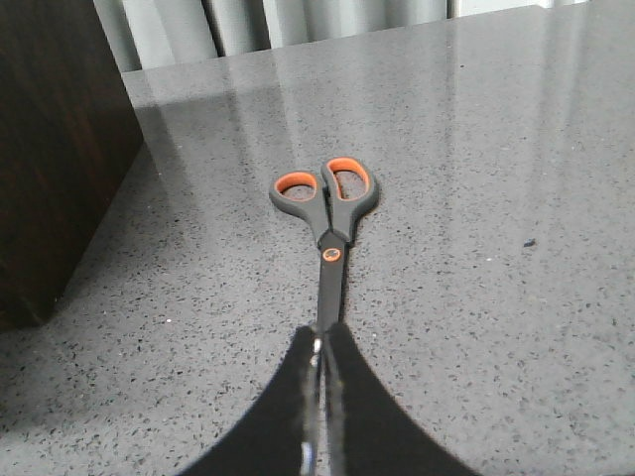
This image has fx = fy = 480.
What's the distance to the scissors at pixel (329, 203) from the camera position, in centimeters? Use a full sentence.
In camera coordinates, the scissors at pixel (329, 203) has a depth of 35.3 centimetres.

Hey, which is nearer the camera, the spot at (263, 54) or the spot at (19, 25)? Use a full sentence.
Of the two, the spot at (263, 54) and the spot at (19, 25), the one nearest the camera is the spot at (19, 25).

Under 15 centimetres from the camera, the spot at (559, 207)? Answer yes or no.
no

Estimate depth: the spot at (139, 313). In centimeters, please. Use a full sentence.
Along the camera's viewing axis, the spot at (139, 313) is 29.0 centimetres out.

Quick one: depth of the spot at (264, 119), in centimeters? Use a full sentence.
In camera coordinates, the spot at (264, 119) has a depth of 50.6 centimetres.

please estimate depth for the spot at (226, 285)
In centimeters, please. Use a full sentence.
In this image, the depth of the spot at (226, 285) is roughly 30.1 centimetres.

